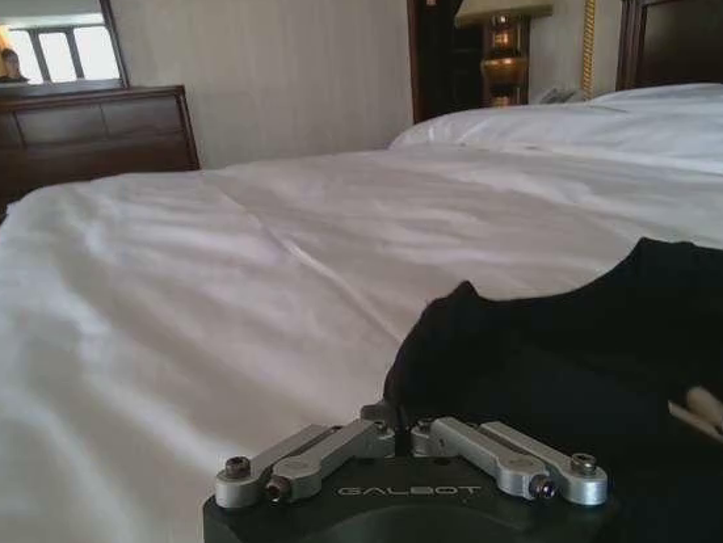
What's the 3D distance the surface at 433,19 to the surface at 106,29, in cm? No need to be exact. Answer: 195 cm
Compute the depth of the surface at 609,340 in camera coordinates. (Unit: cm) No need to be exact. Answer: Maybe 29 cm.
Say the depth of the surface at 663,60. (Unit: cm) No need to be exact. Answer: Its depth is about 192 cm.
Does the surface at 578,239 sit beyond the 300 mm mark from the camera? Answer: yes
